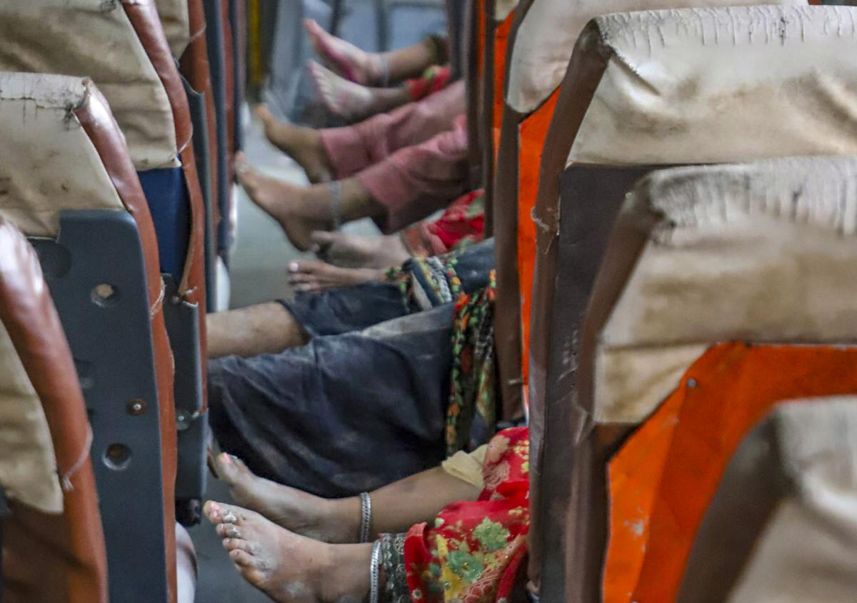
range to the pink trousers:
3.2 m
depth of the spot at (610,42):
1.5 m
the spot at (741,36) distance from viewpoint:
1.5 m
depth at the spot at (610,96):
1.5 m
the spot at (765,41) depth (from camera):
1.5 m
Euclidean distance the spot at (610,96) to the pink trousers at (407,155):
1.7 m
